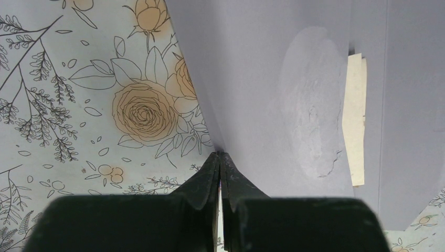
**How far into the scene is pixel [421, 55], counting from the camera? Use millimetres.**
about 128 millimetres

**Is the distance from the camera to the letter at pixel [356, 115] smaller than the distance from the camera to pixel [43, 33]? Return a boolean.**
false

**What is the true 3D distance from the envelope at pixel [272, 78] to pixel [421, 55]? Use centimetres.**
about 8.6 centimetres

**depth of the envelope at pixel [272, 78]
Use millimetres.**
about 130 millimetres

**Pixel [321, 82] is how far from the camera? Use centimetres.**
about 13.2 centimetres

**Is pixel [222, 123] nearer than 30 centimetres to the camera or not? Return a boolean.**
true

